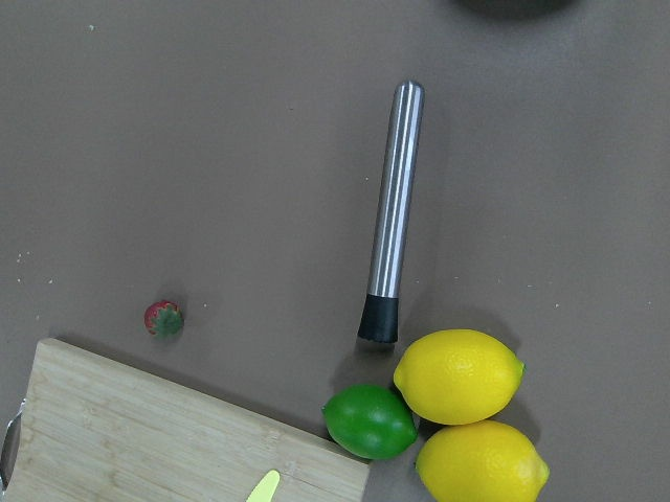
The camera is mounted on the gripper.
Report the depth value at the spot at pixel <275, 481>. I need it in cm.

40.1 cm

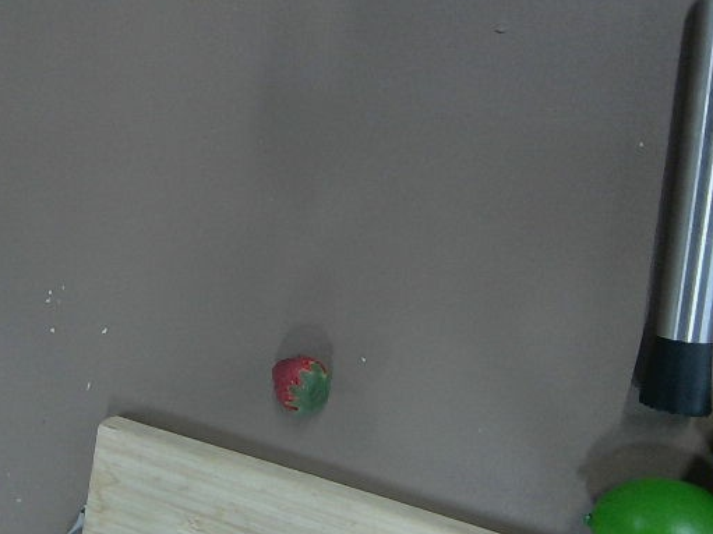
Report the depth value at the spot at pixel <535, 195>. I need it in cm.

34.4 cm

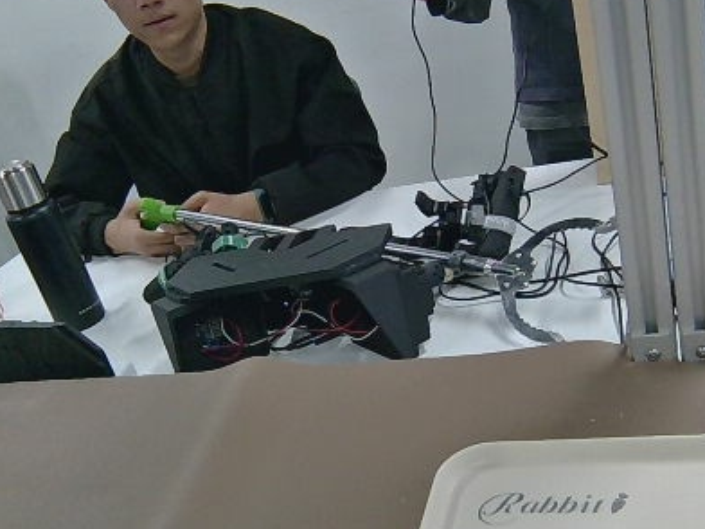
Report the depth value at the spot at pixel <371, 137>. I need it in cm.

150.7 cm

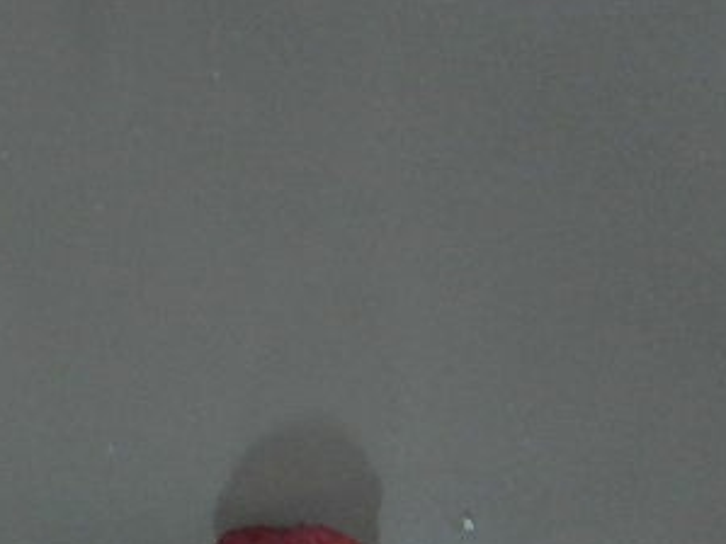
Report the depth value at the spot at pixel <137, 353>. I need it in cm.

23.9 cm

